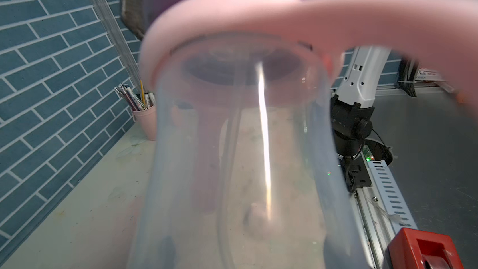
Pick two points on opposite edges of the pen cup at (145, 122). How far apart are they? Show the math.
Actual span ≈ 10.6 cm
Endpoints: (143, 110), (150, 140)
Span in the image = √((150 − 143)² + (140 − 110)²) = 31 px
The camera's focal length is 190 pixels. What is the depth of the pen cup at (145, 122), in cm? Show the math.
Depth = focal length × actual span / span in the image = 190 × 10.6 / 31 = 65.0 cm
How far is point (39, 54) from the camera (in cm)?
51.3
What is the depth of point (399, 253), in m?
0.289
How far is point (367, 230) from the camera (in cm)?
36.4
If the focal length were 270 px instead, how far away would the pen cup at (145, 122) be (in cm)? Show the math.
Depth = focal length × actual span / span in the image = 270 × 10.6 / 31 = 92.3 cm
